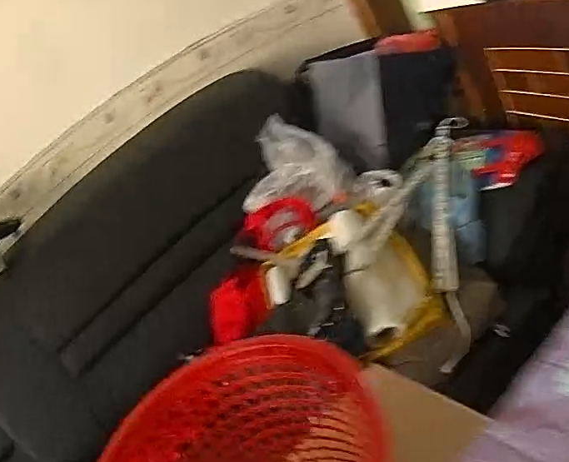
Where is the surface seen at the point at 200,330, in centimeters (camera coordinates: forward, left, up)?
(105.5, 17.9, -20.2)

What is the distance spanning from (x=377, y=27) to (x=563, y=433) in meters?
1.275

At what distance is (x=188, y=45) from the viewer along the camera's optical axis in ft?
4.372

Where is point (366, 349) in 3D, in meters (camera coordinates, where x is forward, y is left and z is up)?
(0.697, -0.114, -0.166)

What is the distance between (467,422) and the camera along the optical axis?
0.392 metres

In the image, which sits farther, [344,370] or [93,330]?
[93,330]

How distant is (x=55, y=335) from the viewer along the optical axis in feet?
3.266

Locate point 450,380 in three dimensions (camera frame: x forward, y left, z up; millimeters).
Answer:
(680, -236, -211)

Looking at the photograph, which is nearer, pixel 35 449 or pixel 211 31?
pixel 35 449

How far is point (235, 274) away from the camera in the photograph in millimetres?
1083

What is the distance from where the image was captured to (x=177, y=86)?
133.1cm

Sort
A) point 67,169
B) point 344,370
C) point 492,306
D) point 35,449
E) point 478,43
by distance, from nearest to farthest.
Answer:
point 344,370, point 492,306, point 35,449, point 478,43, point 67,169

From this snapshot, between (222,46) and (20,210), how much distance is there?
0.674 metres

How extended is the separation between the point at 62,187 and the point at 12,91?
297 millimetres

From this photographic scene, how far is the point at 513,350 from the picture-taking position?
747mm

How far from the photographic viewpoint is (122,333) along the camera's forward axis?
3.386 ft

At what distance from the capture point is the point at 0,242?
43.45 inches

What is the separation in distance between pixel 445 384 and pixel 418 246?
257 millimetres

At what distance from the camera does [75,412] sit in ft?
3.144

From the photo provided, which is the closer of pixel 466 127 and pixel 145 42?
pixel 466 127

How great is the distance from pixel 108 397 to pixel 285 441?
2.480 ft

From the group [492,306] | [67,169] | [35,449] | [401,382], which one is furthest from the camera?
[67,169]

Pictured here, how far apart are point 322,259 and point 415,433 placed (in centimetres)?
33.2
